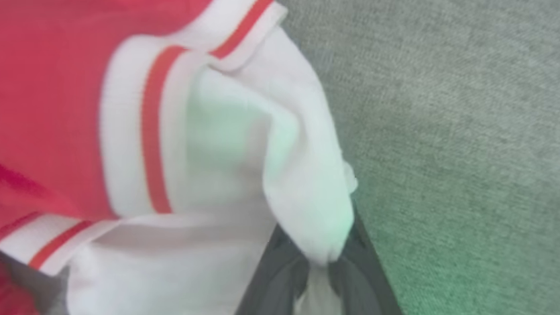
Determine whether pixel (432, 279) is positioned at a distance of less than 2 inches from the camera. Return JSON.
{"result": false}
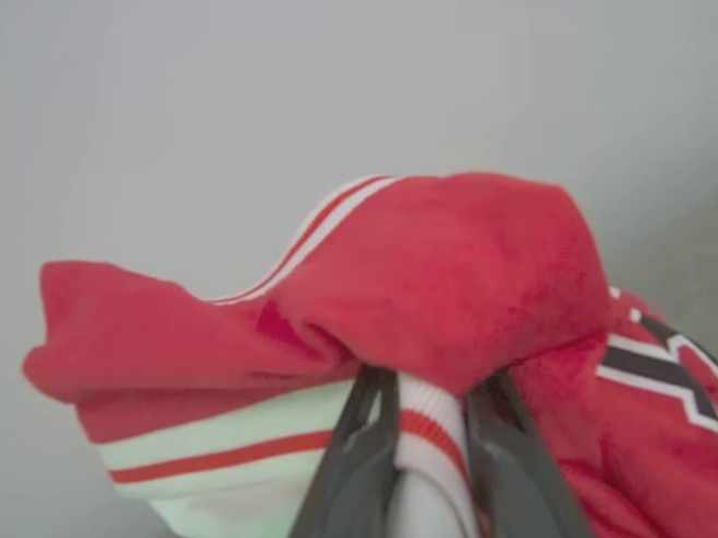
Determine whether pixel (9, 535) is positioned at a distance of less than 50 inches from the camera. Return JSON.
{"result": true}
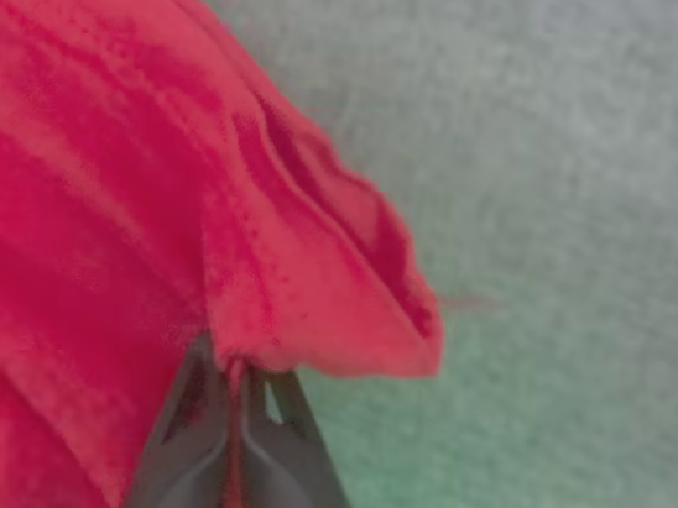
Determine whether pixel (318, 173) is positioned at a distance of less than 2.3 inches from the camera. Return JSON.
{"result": false}
